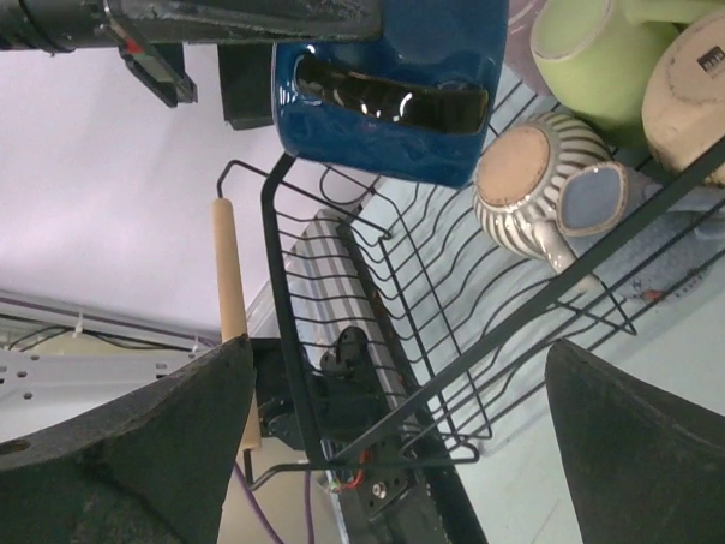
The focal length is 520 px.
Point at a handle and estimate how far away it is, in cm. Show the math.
Pixel: (443, 111)
Opposite edges: (295, 77), (485, 116)
Span in pixels = √((485 - 295)² + (116 - 77)²) = 194 px
Real span ≈ 6.8 cm
Depth = focal length × real span / span in pixels = 520 × 6.8 / 194 = 18.2 cm
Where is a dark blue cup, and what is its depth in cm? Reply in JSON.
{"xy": [383, 102], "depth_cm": 17.4}
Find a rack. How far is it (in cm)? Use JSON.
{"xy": [461, 309], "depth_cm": 48.8}
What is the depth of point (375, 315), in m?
0.58
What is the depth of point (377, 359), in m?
0.54
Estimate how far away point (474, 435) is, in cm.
38.8
